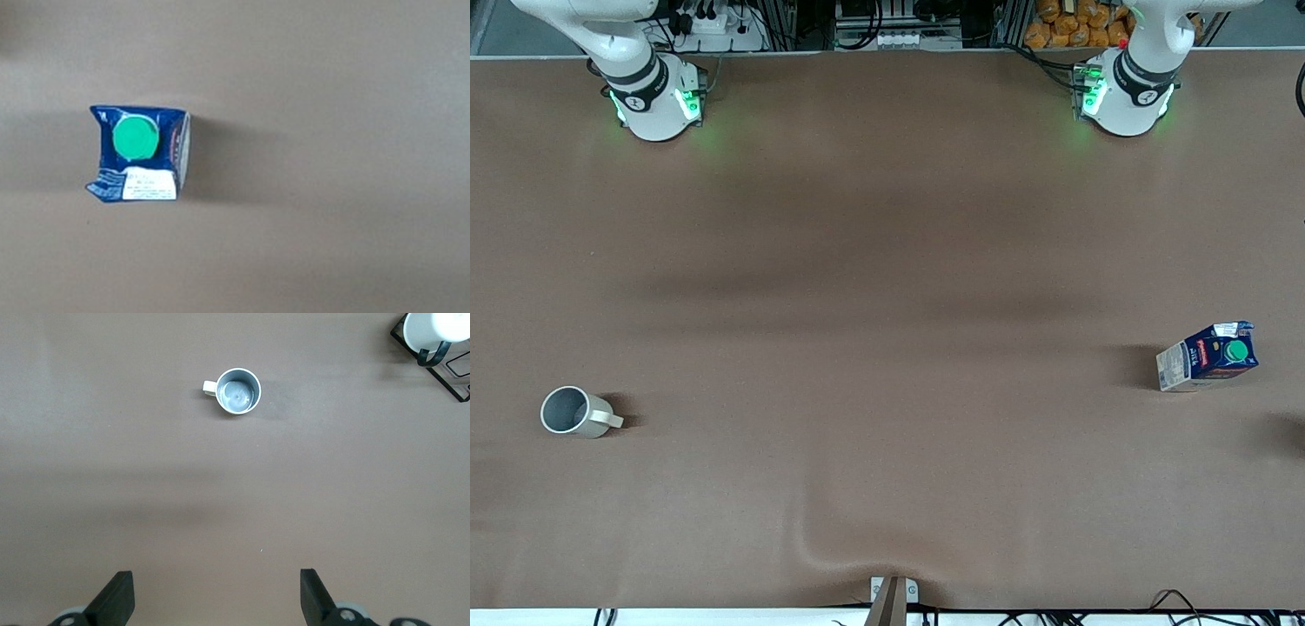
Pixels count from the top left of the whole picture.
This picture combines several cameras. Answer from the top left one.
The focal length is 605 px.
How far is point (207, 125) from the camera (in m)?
0.63
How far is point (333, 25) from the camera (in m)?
0.62
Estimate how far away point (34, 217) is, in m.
0.64
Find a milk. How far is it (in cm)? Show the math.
Location: (139, 156)
Edge pixels: (137, 201), (141, 108)
Apparent size = sqrt((141 - 137)**2 + (201 - 108)**2) = 93 px
Actual size ~ 6.7 cm
Distance = focal length * actual size / apparent size = 605 * 6.7 / 93 = 43.6 cm
